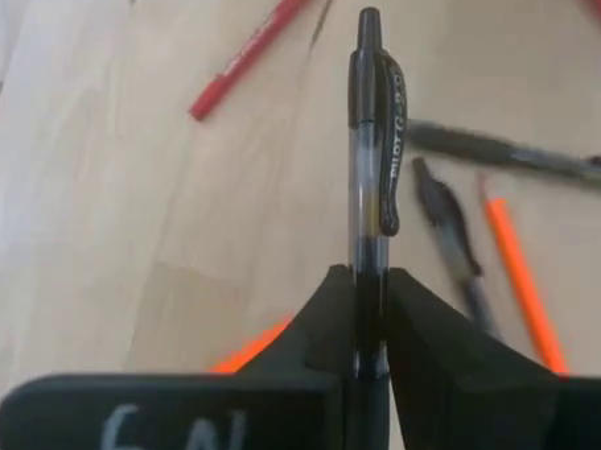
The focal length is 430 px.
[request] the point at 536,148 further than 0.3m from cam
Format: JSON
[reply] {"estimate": false}
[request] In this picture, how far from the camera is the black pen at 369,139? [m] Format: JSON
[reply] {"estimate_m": 0.091}
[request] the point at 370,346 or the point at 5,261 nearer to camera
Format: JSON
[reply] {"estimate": "point at 370,346"}
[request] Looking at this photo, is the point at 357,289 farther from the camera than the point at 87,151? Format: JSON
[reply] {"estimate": false}
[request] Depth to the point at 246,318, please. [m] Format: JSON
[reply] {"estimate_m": 0.186}
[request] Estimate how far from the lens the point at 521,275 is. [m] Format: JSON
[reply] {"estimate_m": 0.170}
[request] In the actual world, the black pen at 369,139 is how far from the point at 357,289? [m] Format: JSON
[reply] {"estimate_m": 0.032}
